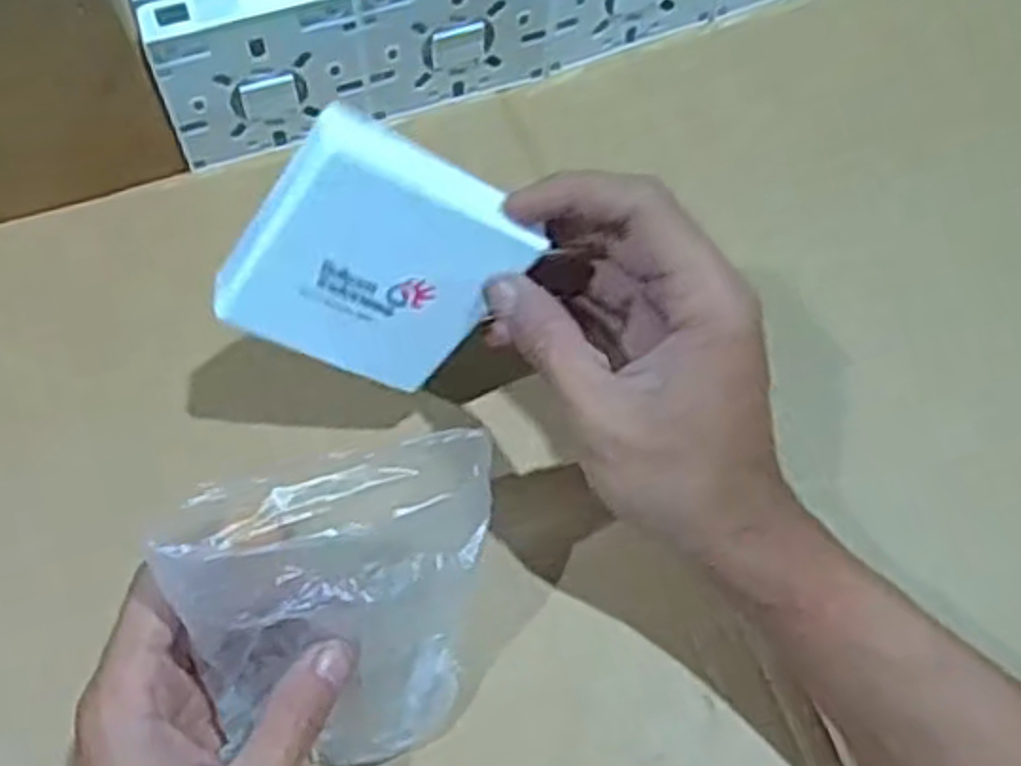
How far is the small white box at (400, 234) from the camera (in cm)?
36.5
